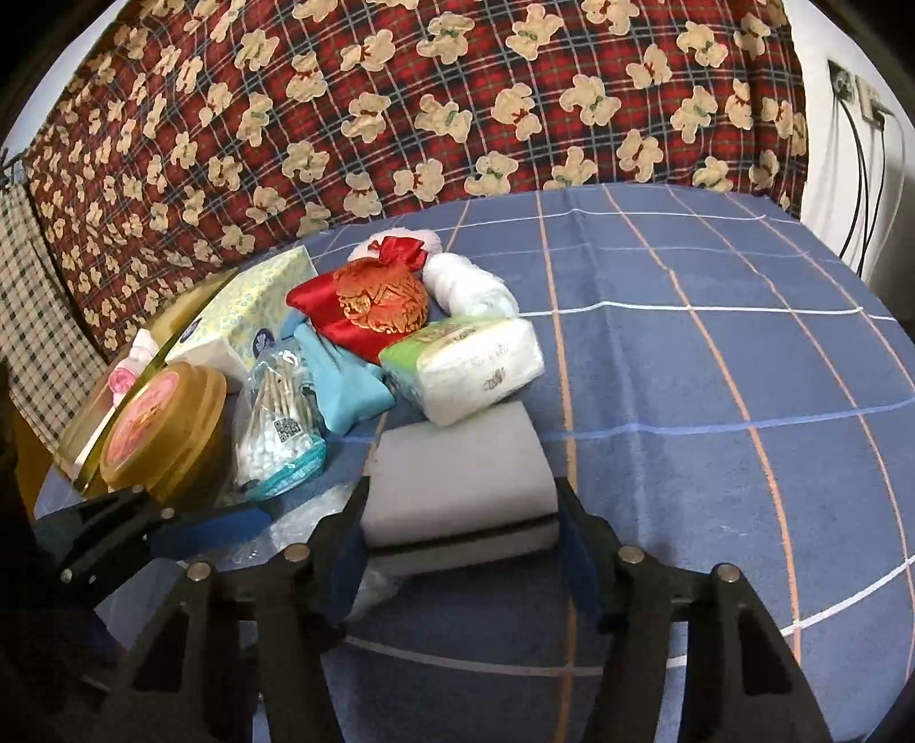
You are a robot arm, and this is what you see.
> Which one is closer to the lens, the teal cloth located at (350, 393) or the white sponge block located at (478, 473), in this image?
the white sponge block
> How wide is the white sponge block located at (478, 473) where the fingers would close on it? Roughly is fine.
5 cm
